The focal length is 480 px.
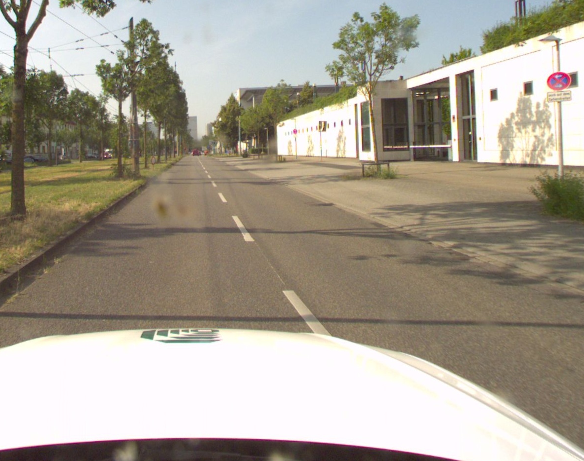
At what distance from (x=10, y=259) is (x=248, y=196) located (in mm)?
10015

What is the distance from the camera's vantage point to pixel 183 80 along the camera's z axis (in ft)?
154

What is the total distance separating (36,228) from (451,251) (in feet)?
21.4

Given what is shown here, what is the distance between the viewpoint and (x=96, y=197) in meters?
12.7

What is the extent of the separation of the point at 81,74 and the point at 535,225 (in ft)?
70.3

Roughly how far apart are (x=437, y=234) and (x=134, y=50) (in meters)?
16.2

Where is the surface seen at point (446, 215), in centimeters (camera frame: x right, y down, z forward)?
(299, -37, 1097)

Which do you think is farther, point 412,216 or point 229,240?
point 412,216

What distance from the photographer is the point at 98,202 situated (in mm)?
10815

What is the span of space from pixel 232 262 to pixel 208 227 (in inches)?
108

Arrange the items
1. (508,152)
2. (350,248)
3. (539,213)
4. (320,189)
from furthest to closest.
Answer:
(508,152) → (320,189) → (539,213) → (350,248)

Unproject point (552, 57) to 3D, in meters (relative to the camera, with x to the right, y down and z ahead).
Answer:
(10.27, -7.12, 21.86)

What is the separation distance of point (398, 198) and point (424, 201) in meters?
0.79

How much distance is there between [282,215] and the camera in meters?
11.2

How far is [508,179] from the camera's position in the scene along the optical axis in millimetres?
18033

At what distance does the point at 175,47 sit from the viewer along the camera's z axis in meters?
20.5

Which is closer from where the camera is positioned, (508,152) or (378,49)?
(378,49)

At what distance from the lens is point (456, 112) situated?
29120 millimetres

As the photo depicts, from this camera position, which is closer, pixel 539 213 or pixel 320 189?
pixel 539 213

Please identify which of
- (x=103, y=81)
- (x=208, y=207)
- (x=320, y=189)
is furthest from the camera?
(x=103, y=81)

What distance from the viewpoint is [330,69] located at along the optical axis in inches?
923

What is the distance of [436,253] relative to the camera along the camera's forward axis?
7709 mm

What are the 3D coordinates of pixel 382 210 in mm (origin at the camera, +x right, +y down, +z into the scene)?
(1928, -510, 11990)
